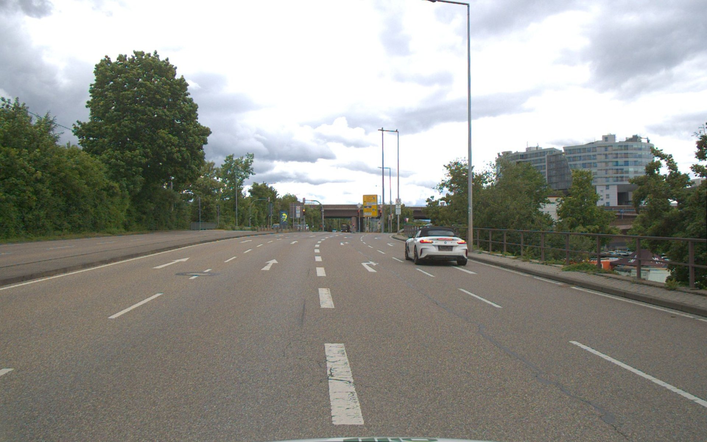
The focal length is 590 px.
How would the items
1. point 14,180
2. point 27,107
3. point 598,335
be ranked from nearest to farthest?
1. point 598,335
2. point 14,180
3. point 27,107

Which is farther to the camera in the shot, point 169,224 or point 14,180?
point 169,224

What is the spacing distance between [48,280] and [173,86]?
146 feet

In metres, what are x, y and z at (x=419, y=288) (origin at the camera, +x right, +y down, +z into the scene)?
(1.40, 1.57, 13.67)

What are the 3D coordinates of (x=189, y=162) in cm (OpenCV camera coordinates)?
(-1586, -491, 5564)

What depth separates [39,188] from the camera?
114 feet

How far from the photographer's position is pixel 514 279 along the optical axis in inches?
656

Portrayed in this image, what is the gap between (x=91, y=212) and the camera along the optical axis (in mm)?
42019

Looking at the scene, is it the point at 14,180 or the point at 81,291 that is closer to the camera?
the point at 81,291

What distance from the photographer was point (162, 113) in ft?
174

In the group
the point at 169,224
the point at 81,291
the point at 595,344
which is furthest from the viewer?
the point at 169,224

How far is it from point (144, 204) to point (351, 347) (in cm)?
5368

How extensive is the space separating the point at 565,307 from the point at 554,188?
61322 millimetres

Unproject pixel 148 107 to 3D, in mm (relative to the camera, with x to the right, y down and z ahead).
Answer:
(-21025, -10419, 59345)

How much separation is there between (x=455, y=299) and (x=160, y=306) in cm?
557

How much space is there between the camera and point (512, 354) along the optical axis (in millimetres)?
7067

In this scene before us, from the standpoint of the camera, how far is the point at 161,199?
6375 cm

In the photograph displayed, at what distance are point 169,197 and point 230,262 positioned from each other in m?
47.1

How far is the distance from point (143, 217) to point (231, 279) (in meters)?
46.1

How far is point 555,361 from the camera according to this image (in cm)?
674

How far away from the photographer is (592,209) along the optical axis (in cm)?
7144

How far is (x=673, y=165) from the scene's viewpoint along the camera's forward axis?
14.8 m

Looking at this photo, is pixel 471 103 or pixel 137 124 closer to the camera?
pixel 471 103
